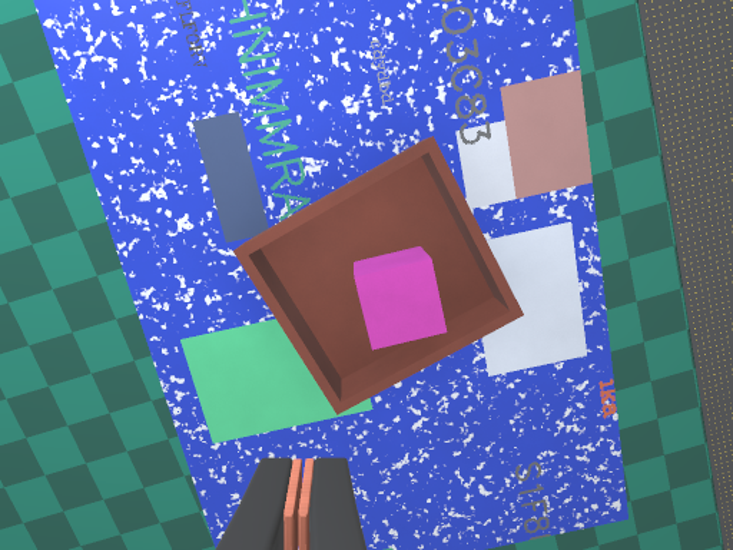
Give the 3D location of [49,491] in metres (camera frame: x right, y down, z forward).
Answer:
(-0.214, 0.146, 0.330)

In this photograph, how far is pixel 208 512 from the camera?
0.337 meters

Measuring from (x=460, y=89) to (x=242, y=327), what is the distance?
19.5 cm

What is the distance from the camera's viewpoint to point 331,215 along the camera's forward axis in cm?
29.3

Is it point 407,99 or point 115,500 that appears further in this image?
point 115,500

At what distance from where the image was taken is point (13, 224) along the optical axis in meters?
0.291

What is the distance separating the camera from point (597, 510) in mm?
348

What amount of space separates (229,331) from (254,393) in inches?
1.75

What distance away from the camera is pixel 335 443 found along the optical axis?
329mm

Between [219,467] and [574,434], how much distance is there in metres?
0.242

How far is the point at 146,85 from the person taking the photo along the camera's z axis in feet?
0.907

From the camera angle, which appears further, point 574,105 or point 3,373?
point 3,373

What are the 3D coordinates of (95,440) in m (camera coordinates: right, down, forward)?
(-0.179, 0.109, 0.323)

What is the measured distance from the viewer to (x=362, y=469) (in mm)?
334

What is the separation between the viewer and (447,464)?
1.102ft

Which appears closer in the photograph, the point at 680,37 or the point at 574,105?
the point at 574,105

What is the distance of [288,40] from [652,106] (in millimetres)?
216

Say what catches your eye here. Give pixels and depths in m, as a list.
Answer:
- tray [365,231]: 0.296 m
- cube [400,297]: 0.262 m
